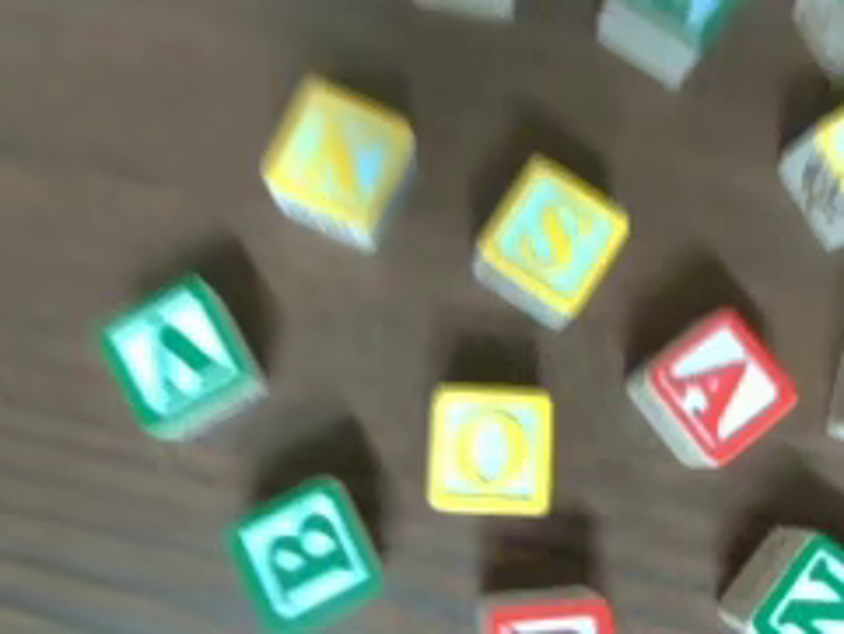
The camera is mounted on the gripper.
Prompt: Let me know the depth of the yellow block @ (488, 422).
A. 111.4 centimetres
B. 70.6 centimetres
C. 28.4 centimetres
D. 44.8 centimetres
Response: C.

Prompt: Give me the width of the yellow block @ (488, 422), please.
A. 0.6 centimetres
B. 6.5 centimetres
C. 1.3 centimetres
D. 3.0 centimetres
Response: D.

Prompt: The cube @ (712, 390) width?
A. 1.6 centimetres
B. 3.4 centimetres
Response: B.

